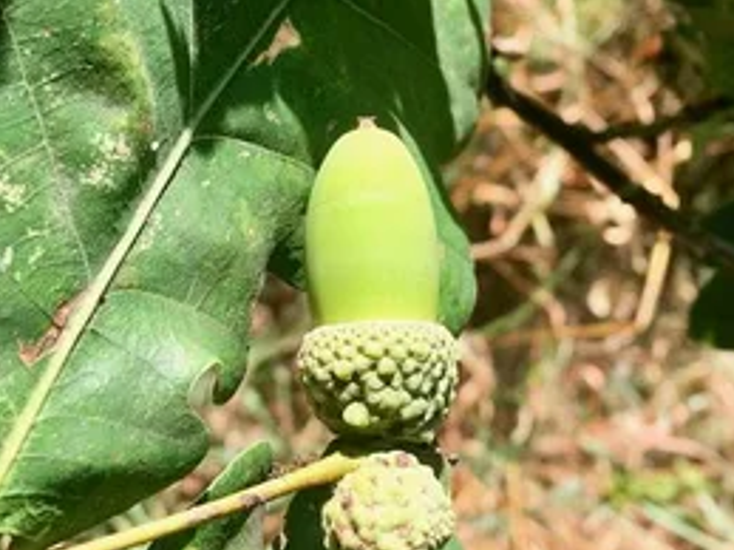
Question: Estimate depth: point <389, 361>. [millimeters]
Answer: 289mm

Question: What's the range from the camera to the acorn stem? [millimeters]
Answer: 289mm

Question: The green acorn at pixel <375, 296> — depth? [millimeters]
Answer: 295mm

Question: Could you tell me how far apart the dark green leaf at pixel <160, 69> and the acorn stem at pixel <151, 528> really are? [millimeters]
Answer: 52mm

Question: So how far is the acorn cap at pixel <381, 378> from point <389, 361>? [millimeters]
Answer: 2mm

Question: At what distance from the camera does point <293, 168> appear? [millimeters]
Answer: 320mm

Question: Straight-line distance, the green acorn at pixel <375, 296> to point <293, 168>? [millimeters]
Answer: 30mm

